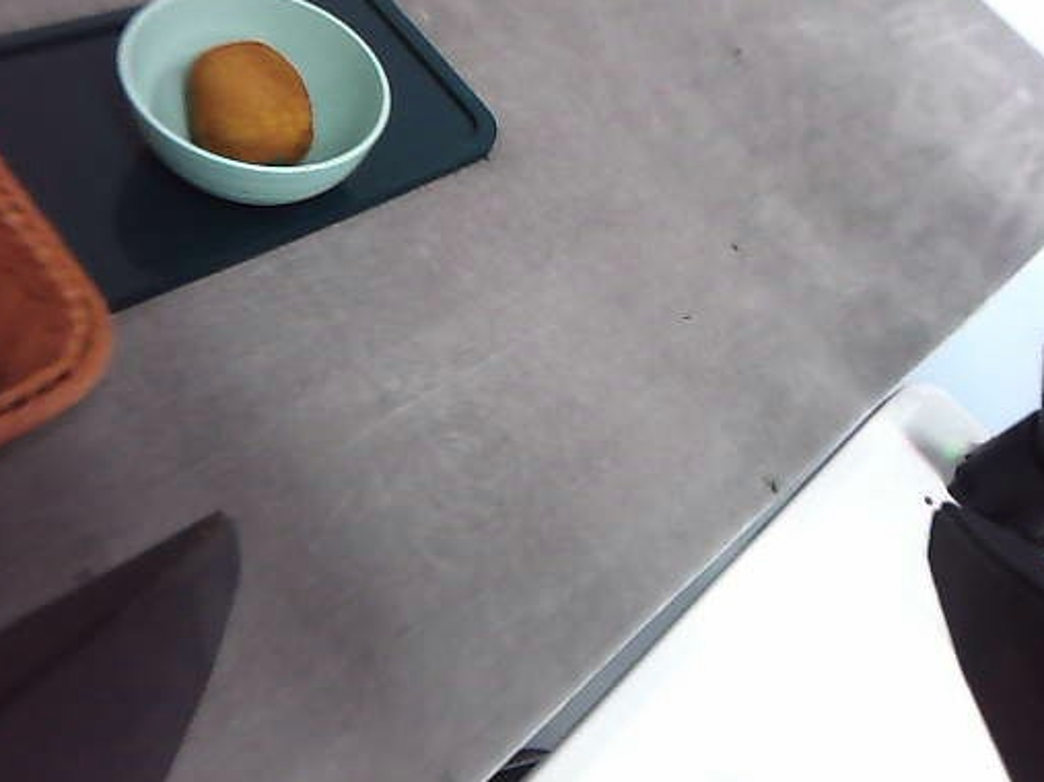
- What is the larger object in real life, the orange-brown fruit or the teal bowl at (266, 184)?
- The teal bowl.
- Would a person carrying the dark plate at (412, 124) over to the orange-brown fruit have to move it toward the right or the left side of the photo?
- Left.
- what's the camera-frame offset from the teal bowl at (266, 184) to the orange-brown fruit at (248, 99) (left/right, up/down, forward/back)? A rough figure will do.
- 11 millimetres to the left, 41 millimetres up, 6 millimetres forward.
